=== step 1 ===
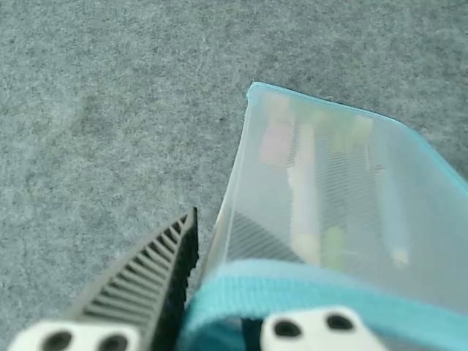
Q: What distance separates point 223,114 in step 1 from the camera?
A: 9.4 inches
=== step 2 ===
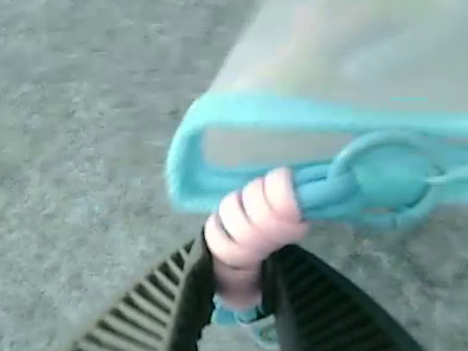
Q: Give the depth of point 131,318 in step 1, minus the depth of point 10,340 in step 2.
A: -6.2 inches
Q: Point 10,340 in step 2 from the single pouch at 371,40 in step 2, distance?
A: 7.9 inches
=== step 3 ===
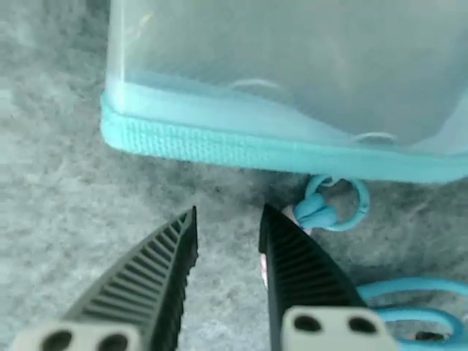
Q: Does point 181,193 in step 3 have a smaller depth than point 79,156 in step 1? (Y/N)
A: Y
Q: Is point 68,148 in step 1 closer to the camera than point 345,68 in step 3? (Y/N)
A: N
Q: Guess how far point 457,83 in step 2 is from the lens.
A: 8.6 inches
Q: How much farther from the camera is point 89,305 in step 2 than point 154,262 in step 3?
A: 5.2 inches
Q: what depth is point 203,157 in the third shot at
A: 3.6 inches
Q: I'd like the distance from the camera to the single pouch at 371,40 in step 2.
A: 9.0 inches
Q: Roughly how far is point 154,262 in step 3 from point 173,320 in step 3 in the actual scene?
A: 0.7 inches
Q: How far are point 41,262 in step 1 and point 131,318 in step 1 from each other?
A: 7.1 inches
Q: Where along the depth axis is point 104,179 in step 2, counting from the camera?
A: 9.6 inches
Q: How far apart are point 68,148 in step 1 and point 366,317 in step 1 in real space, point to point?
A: 8.4 inches
